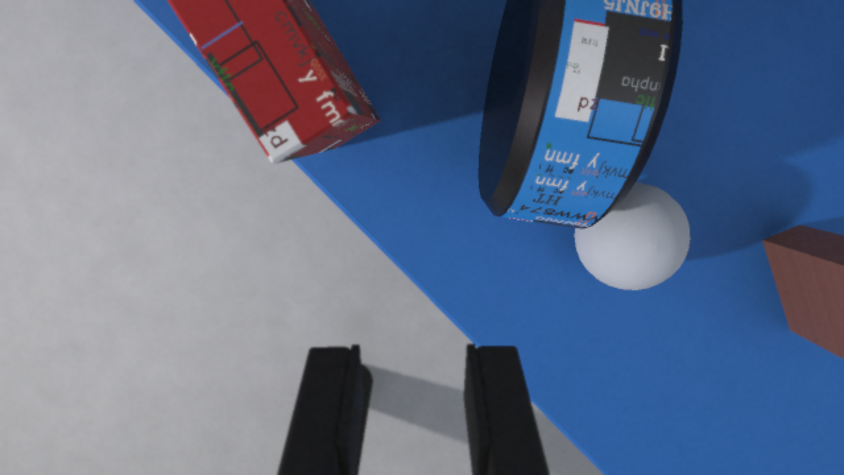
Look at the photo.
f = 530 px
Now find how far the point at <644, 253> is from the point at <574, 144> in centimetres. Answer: 7 cm
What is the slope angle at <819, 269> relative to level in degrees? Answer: 90°
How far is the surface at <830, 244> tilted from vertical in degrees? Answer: 0°
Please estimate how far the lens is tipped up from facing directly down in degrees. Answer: 11°
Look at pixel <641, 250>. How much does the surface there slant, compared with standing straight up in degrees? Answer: 79°
